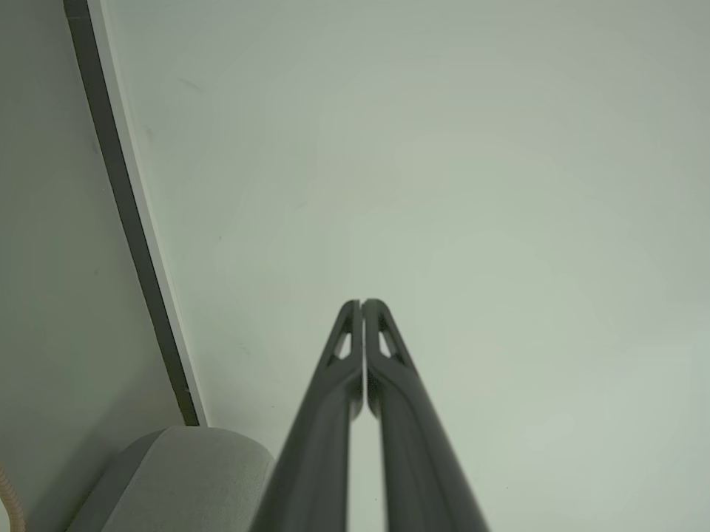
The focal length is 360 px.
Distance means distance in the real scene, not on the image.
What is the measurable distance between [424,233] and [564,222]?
275 millimetres

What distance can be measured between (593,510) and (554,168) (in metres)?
1.121

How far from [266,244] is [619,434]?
105.2cm

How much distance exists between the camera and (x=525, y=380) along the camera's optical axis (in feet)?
2.865

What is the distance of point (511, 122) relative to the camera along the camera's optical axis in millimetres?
639

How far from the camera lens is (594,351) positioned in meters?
0.831

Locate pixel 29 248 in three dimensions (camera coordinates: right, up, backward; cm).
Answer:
(-48.8, 2.7, -52.5)

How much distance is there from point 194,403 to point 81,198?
1.886 feet

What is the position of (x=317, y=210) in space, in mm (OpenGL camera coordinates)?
(-73, 108, -717)

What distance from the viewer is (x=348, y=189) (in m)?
0.698

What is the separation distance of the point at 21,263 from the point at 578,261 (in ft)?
3.219

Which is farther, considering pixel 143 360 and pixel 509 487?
pixel 509 487

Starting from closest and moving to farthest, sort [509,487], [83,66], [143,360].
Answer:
[83,66], [143,360], [509,487]

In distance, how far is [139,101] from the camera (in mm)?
645

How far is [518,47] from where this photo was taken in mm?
592

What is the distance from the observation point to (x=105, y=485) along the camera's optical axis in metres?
0.626

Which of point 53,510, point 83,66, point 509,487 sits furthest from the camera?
point 509,487

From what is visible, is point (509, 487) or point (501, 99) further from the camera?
point (509, 487)

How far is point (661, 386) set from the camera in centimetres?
86.8

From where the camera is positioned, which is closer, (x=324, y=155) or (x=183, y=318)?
(x=324, y=155)

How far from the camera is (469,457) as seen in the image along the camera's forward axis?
991 mm

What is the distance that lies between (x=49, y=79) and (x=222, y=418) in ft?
2.730

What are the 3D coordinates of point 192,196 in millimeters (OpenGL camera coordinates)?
(-319, 136, -714)
